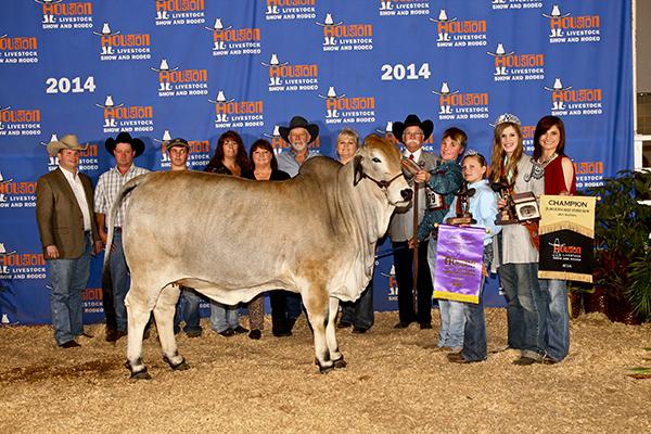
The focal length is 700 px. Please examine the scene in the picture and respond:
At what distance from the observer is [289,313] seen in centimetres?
759

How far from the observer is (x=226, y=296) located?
5.81 m

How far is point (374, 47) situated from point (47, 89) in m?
3.93

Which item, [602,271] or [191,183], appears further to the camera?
[602,271]

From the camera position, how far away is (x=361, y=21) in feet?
26.9

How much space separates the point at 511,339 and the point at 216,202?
2835 mm

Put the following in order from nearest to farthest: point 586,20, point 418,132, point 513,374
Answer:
point 513,374
point 418,132
point 586,20

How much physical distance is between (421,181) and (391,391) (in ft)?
6.39

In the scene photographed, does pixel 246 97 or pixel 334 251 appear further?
pixel 246 97

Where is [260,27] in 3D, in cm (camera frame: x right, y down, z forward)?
(-76, -224, 823)

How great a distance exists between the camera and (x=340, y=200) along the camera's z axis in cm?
577

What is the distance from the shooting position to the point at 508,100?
27.0 ft

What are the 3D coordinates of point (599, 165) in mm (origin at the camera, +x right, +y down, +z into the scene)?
(3227, -607, 8203)

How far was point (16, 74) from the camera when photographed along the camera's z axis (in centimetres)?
828

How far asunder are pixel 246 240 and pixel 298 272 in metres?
0.49

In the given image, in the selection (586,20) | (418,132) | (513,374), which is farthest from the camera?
(586,20)

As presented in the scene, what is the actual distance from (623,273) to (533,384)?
2728 mm

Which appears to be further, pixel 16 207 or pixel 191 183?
pixel 16 207

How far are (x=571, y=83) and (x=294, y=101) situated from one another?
326cm

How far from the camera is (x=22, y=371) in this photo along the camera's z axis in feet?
20.4

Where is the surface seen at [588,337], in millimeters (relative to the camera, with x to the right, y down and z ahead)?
(2589, 1190, 6852)

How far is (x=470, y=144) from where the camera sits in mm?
8320

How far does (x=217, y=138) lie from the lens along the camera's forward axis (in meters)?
8.31
